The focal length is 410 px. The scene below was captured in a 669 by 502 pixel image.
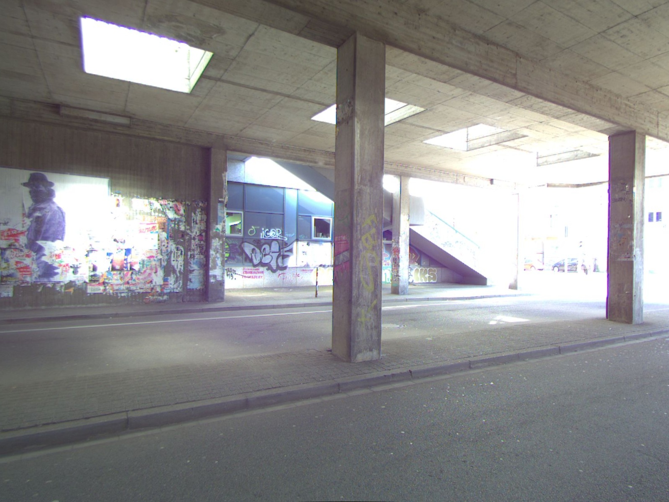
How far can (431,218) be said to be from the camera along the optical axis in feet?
62.5

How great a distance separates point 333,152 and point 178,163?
8046 millimetres

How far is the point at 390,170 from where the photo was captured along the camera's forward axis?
15679mm

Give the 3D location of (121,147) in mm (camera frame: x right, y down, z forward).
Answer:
(-5794, -2712, 11468)

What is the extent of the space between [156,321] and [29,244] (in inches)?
172

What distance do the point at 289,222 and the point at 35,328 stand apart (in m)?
10.6

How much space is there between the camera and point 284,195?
57.4 ft

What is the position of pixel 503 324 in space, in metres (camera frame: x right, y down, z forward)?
(3.33, 1.39, 7.97)

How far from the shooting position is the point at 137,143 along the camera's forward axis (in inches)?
459

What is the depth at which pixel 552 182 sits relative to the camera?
744 inches

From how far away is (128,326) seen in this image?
829cm

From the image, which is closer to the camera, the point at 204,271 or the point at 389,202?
the point at 204,271

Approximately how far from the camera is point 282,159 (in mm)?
14052

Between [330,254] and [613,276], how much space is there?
713 cm

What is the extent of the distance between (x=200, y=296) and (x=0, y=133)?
6.07 meters

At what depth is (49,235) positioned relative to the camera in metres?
10.7

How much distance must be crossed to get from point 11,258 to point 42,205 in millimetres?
1402

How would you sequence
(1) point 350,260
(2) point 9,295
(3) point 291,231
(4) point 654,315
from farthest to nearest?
(3) point 291,231, (2) point 9,295, (4) point 654,315, (1) point 350,260

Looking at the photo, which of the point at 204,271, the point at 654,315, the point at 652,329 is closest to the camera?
the point at 652,329

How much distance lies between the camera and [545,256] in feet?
171

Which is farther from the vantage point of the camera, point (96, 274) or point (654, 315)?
point (96, 274)

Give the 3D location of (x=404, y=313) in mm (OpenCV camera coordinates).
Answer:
(1823, 1547, 10613)

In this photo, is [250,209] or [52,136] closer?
[52,136]
